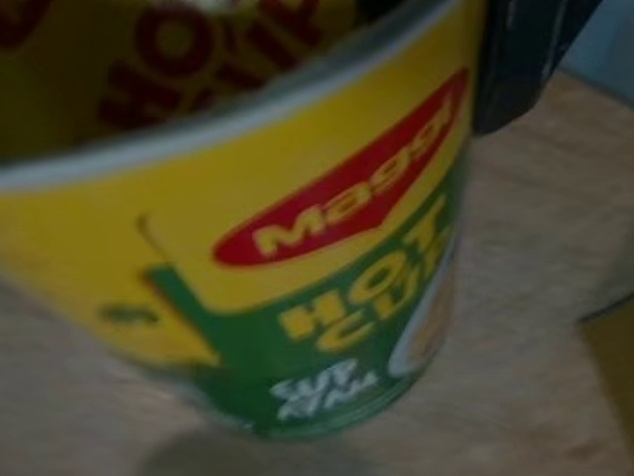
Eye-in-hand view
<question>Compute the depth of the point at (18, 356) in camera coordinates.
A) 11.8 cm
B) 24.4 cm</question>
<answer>B</answer>
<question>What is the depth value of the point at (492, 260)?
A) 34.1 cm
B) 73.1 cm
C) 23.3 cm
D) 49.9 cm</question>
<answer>C</answer>
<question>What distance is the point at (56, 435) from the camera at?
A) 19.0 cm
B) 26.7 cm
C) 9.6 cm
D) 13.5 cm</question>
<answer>B</answer>
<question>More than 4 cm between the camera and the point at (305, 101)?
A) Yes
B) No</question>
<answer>A</answer>
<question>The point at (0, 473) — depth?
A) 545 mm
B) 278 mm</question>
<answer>B</answer>
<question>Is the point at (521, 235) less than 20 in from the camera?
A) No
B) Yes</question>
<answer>B</answer>
